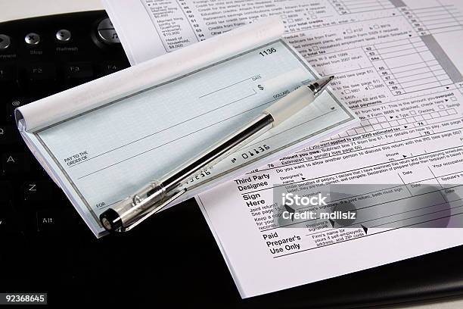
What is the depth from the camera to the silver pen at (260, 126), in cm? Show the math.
Edges: (102, 227), (331, 81)
Real size across the view ≈ 17.9 cm
Size in pixels = √((331 − 102)² + (227 − 81)²) = 272 px
Focal length ≈ 550 px
Depth = focal length × real size ÷ size in pixels = 550 × 17.9 ÷ 272 = 36.2 cm
